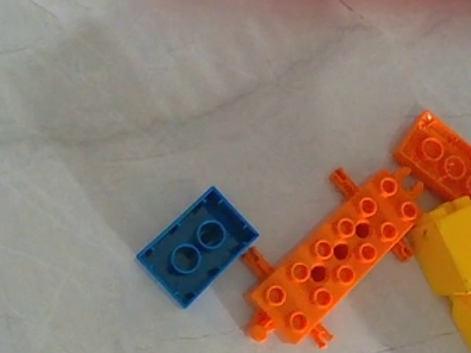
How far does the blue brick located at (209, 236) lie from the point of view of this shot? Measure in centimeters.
25.3 centimeters
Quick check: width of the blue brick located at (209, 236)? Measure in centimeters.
3.2 centimeters
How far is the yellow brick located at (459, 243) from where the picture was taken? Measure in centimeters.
26.9 centimeters
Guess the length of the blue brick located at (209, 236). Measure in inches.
1.9 inches
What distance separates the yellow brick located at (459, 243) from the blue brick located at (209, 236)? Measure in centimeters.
12.2 centimeters
